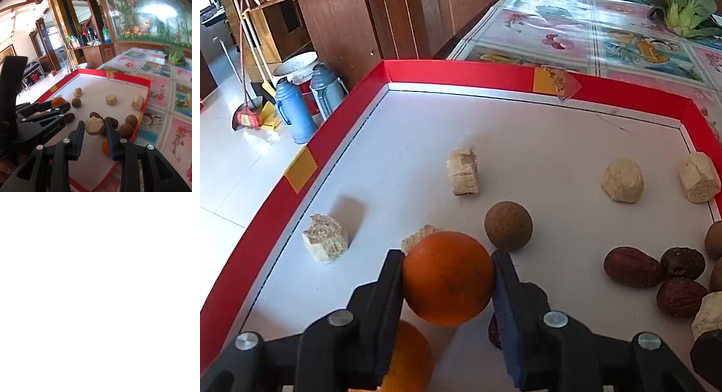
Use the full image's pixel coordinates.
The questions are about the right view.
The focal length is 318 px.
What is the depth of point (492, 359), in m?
0.11
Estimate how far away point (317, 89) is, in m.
1.37
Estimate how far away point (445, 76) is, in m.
0.24
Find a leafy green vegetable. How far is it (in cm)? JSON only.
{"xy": [679, 5], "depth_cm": 31.3}
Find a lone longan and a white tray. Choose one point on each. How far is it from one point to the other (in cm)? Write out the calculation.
Lone longan: at (507, 226), depth ≈ 13.5 cm
White tray: at (552, 128), depth ≈ 20.9 cm
Gap across the image ≈ 7.3 cm
Depth gap = 20.9 − 13.5 = 7.4 cm
Straight-line distance = √(gap across the image² + depth gap²) = √(7.3² + 7.4²) = 10.4 cm
